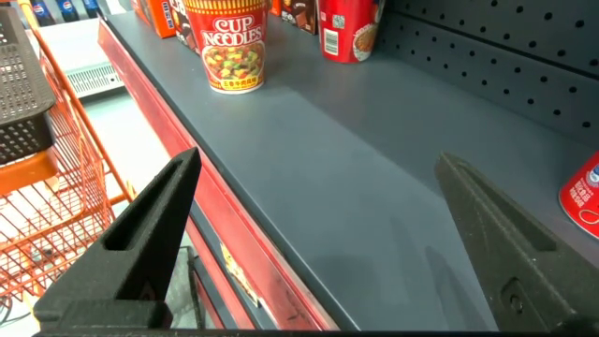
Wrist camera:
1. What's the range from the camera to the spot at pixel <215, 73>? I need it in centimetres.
About 34.7 cm
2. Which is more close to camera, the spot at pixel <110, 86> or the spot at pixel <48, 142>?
The spot at pixel <48, 142>
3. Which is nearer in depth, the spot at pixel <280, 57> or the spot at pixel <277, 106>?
The spot at pixel <277, 106>
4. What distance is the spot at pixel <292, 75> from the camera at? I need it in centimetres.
About 39.9 cm
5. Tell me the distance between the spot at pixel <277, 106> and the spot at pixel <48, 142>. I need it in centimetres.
About 34.5 cm
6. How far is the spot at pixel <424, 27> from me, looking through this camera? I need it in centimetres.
About 38.7 cm
